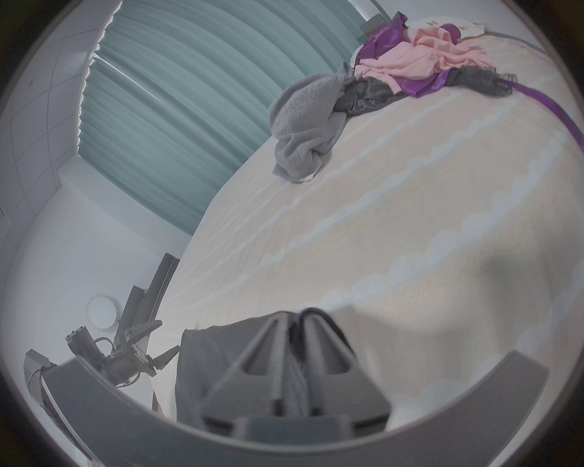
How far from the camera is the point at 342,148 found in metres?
0.22

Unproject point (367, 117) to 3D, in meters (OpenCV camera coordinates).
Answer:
(0.132, -0.203, 0.220)

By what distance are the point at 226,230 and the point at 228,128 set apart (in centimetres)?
129.5

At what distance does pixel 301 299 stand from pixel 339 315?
1.58 inches

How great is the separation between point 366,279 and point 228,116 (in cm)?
159.3

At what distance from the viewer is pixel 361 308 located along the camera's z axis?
0.309ft

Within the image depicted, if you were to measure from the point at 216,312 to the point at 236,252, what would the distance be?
0.366ft

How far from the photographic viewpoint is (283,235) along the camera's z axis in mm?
204

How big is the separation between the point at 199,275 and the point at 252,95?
138.6 centimetres

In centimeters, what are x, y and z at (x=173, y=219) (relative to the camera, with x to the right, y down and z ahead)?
(-181.1, -21.2, 207.0)

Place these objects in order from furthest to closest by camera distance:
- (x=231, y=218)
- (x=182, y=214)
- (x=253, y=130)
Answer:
(x=182, y=214) → (x=253, y=130) → (x=231, y=218)

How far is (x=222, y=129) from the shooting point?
3.959ft

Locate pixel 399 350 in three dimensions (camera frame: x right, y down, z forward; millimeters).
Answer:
(60, 65, 64)

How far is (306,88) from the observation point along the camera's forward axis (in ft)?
0.72

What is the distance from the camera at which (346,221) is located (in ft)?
0.47

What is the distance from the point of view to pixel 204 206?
191.3 cm

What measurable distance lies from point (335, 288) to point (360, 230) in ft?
0.17

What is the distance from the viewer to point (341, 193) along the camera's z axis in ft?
0.55

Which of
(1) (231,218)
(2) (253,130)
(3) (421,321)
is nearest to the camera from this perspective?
(3) (421,321)

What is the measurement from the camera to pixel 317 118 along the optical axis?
0.23 m

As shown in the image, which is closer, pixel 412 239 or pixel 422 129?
pixel 412 239

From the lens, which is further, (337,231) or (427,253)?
(337,231)

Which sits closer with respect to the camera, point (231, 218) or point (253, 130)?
point (231, 218)
